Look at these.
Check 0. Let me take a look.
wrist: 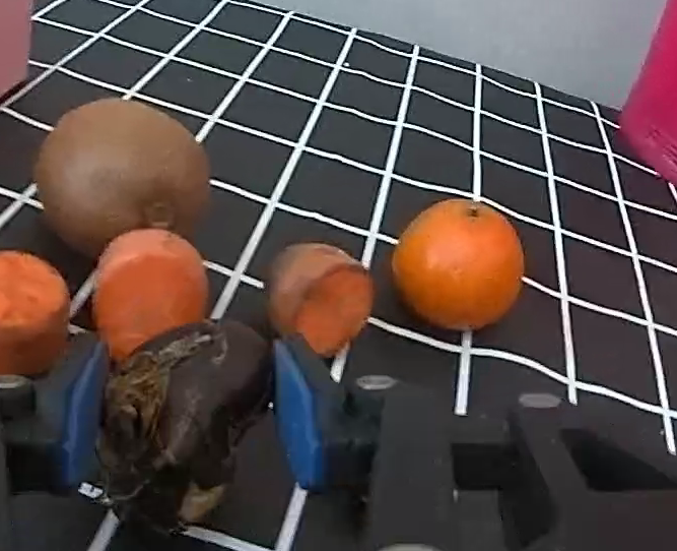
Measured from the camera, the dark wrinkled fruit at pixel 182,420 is 11.9 cm away.
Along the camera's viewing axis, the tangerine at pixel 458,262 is 22.7 cm out.
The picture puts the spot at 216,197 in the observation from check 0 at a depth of 27.0 cm.
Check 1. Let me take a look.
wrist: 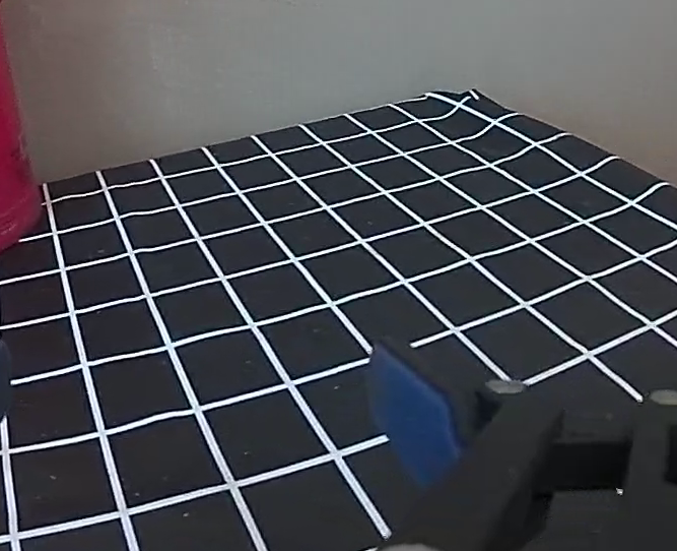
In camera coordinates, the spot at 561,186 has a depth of 44.2 cm.
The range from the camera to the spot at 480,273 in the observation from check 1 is 36.6 cm.
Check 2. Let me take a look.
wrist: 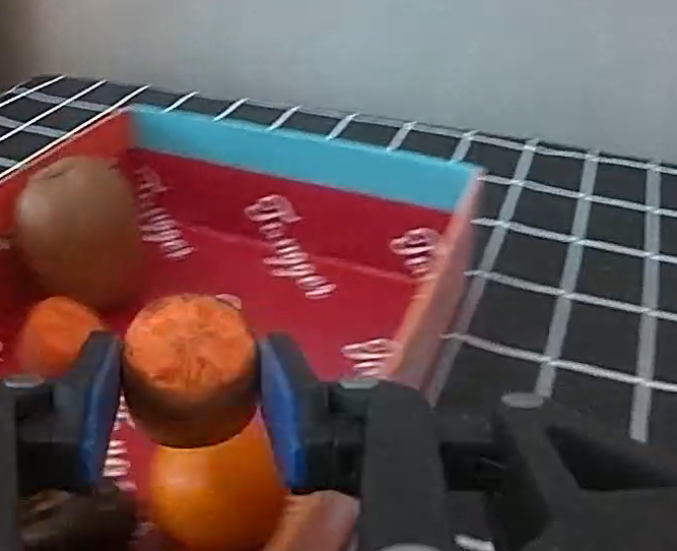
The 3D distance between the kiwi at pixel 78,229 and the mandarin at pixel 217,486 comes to 12.1 cm.
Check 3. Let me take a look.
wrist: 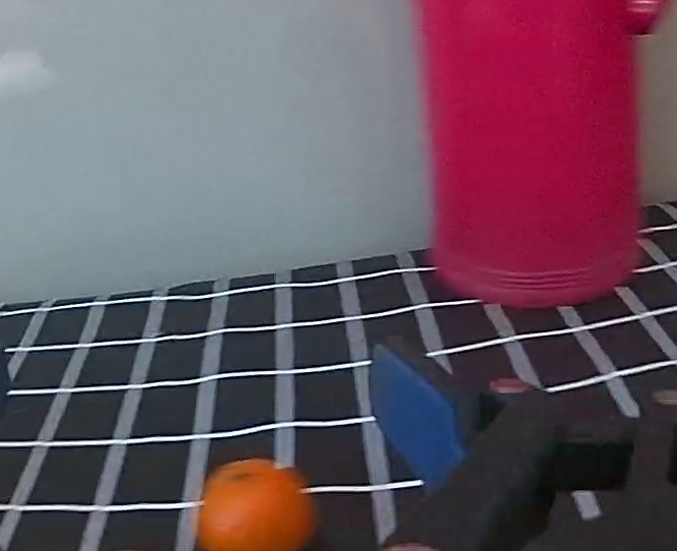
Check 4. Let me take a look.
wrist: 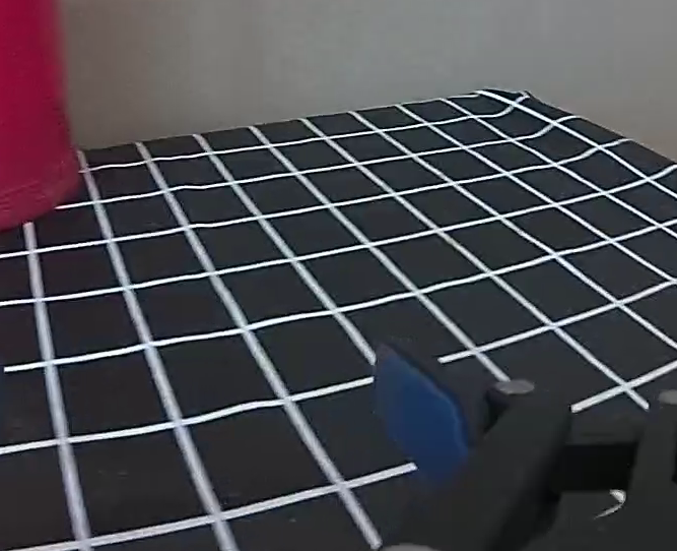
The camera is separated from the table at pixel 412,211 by 39.2 cm.
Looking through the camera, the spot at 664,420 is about 9.1 cm away.
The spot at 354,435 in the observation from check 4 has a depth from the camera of 24.5 cm.
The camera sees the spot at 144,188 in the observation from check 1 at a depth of 47.5 cm.
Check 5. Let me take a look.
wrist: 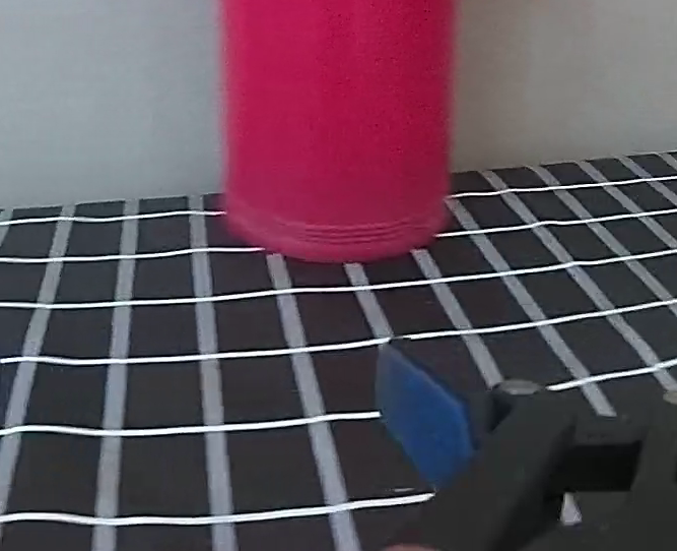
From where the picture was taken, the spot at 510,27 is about 48.5 cm away.
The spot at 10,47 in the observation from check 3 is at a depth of 44.0 cm.
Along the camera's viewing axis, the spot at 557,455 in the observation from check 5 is 8.6 cm out.
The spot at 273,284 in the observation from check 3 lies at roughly 47.2 cm from the camera.
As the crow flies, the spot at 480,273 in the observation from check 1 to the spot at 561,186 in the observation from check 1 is 11.2 cm.
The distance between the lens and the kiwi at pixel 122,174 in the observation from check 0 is 20.1 cm.
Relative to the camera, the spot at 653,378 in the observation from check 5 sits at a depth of 31.0 cm.
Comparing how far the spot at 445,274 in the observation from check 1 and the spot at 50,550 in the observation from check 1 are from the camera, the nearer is the spot at 50,550 in the observation from check 1.
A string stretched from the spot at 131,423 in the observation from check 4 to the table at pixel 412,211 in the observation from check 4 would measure 20.0 cm.
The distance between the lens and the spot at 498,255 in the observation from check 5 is 40.3 cm.
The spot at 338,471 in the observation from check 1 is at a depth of 26.0 cm.
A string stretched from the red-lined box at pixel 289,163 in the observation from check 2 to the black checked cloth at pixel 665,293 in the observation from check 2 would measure 18.1 cm.
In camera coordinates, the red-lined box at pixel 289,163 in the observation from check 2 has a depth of 32.1 cm.
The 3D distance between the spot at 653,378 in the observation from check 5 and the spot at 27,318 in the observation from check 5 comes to 28.5 cm.
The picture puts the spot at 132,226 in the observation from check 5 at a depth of 42.1 cm.
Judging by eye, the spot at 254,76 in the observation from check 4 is 50.6 cm from the camera.
